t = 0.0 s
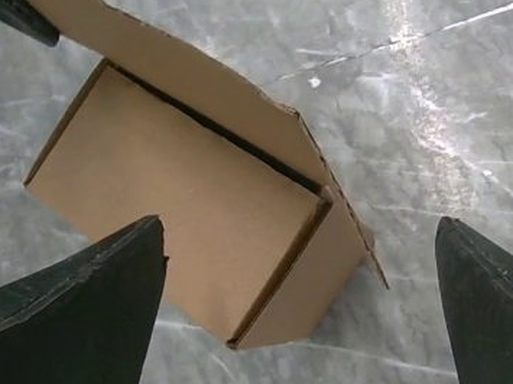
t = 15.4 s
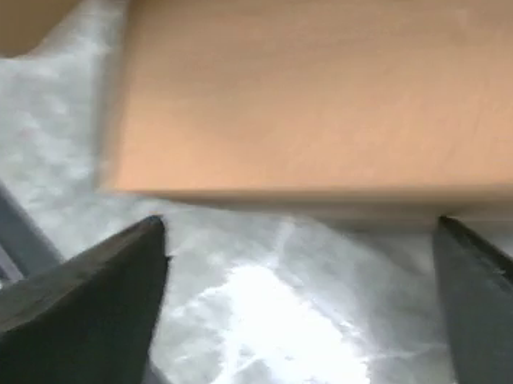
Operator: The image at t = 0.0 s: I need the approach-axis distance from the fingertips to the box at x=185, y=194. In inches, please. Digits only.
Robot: 1.6
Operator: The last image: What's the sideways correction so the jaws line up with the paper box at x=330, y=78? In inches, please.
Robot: right 0.3
